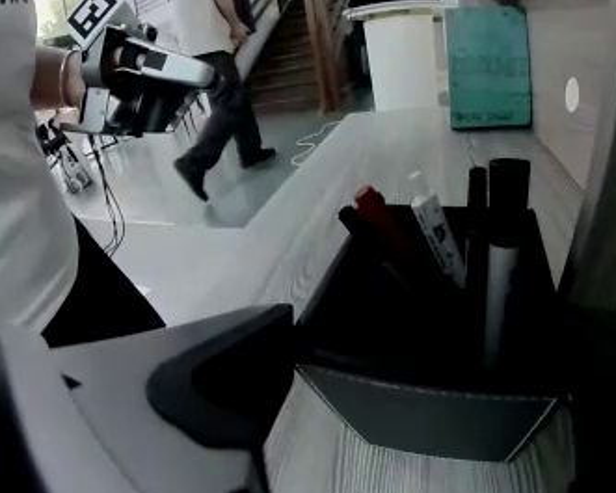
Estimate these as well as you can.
Prompt: The surface at (278,30) vs the surface at (611,153): how much deeper into the scene is the first, in meters?
Response: Behind the surface at (611,153), at a greater camera distance, sits the surface at (278,30), by 2.94m.

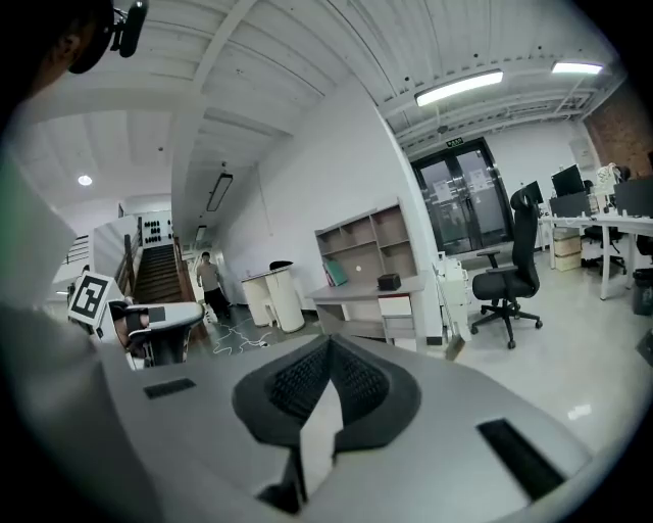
Prompt: The surface at (440,244) vs the surface at (385,247): how much deeper into the scene is the first, in meters?
Response: Behind the surface at (385,247), at a greater camera distance, sits the surface at (440,244), by 1.90m.

